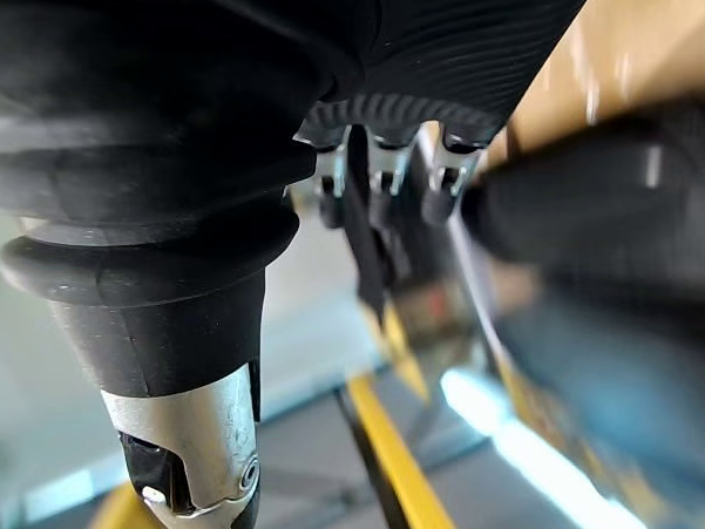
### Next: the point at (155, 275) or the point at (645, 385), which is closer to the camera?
The point at (155, 275), I think.

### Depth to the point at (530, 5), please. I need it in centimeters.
About 6.1 centimeters from the camera.

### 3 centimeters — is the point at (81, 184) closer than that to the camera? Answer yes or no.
no

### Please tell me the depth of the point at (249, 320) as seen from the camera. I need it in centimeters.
Somewhere near 8.1 centimeters.

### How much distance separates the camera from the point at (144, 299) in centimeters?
Close to 6.0 centimeters.

